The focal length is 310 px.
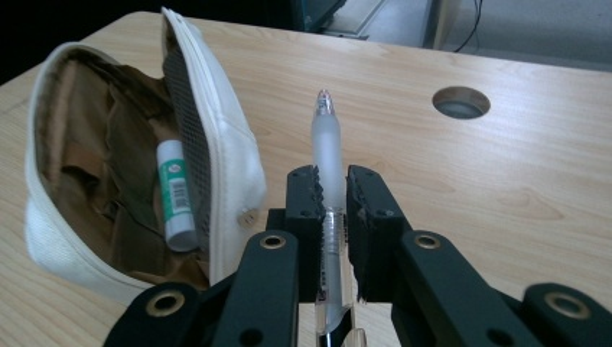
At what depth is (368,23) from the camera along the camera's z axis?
1717 mm

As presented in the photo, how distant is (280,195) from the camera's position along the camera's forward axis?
0.244m

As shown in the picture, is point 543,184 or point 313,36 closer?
point 543,184

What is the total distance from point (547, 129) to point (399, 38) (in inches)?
59.12

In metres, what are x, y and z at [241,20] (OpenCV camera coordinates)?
(-0.261, -0.624, 1.284)

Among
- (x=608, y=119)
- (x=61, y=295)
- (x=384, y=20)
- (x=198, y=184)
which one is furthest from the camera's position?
(x=384, y=20)

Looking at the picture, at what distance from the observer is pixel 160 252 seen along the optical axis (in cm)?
20.6

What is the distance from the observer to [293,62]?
367mm

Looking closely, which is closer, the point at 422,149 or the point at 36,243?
the point at 36,243

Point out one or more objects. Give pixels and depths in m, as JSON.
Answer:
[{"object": "white glue stick", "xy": [175, 195], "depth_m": 0.224}]

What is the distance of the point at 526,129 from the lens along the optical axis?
0.258 metres

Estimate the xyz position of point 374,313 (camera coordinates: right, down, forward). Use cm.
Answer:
(4.0, 8.1, 18.1)

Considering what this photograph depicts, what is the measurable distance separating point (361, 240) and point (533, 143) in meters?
0.241

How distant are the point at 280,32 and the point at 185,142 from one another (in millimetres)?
266

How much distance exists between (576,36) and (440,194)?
171.4 centimetres

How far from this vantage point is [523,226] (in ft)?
0.670

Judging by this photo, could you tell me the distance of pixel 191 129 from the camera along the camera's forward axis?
21.3cm

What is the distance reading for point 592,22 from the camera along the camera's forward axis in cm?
143.6
